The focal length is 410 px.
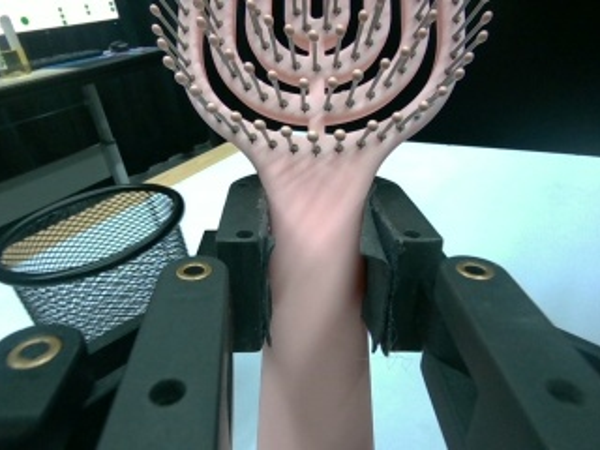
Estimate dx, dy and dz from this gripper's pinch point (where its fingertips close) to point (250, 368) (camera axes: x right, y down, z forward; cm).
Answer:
(-2.9, 8.6, 12.3)

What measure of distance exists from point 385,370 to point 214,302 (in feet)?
0.590

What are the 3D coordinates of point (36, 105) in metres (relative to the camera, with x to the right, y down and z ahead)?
(-1.015, -0.459, 1.521)

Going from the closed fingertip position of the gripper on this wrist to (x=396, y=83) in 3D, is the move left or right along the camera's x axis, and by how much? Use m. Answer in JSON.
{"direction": "right", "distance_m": 0.021}

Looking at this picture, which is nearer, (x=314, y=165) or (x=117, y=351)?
(x=117, y=351)

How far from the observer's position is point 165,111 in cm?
210.8

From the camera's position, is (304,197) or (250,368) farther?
(250,368)

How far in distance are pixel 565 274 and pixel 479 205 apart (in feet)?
0.339

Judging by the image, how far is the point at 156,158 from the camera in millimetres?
2121

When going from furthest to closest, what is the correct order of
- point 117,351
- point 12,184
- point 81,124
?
point 81,124 → point 12,184 → point 117,351

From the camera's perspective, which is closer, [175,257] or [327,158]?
[327,158]

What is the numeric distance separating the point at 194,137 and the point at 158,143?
9.20 inches

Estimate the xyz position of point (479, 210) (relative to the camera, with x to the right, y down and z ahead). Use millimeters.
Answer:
(152, -12, 351)

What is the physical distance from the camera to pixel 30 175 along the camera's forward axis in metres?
1.508

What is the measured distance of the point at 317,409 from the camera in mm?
91

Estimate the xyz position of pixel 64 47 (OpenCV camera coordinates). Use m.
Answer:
(-0.874, -0.658, 1.468)

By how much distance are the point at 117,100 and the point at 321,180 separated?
206.2 centimetres

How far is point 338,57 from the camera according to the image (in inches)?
3.56

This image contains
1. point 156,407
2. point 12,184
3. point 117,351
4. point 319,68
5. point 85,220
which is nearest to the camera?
point 156,407

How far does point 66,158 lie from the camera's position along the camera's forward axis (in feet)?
5.367

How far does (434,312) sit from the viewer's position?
7.6 centimetres

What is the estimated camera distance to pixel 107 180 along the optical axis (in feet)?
5.823

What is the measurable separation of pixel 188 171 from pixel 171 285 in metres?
0.517

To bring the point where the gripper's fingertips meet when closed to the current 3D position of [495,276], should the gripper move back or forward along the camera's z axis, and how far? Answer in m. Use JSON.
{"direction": "back", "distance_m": 0.036}

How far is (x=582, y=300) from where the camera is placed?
0.814 ft

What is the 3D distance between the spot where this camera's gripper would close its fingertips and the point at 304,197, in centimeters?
1.5

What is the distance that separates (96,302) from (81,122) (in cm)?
176.1
